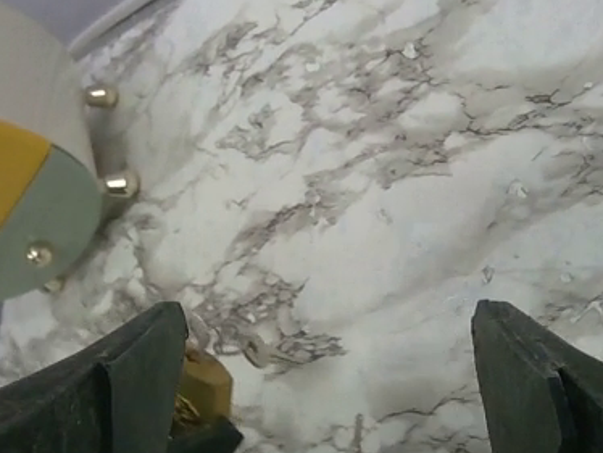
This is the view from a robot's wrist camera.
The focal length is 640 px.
which is deeper the surface at (158, 113) or the surface at (337, 63)
=> surface at (158, 113)
Could you work out the distance between the surface at (97, 408) and the surface at (158, 113) in m? No need to be exact. Just the number.
=> 0.52
Is the surface at (407, 447) less than 0.2 metres out from the lens? (yes/no)
=> No.
The surface at (97, 408) is how far from the camera in m? No need to be exact. Just the number.
=> 0.10
Ranking the surface at (26, 102) and the surface at (4, 337) by distance from the camera, which comes out farther?
=> surface at (4, 337)
Determine whether the surface at (39, 313) is located at a distance greater than 0.4 metres from the camera. (yes/no)
=> Yes.
